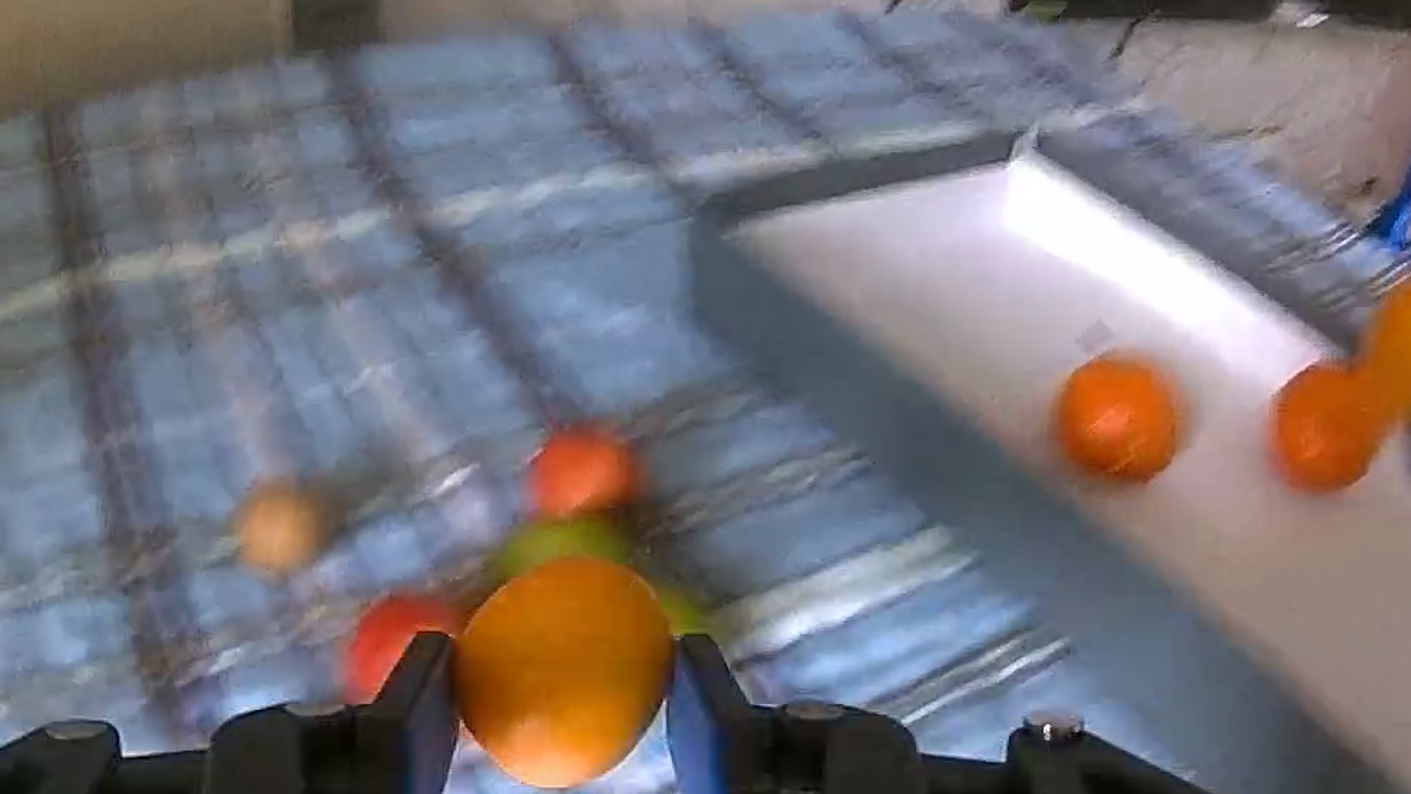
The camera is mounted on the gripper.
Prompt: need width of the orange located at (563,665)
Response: 31 mm.

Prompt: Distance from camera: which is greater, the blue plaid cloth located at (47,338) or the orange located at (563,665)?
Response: The blue plaid cloth.

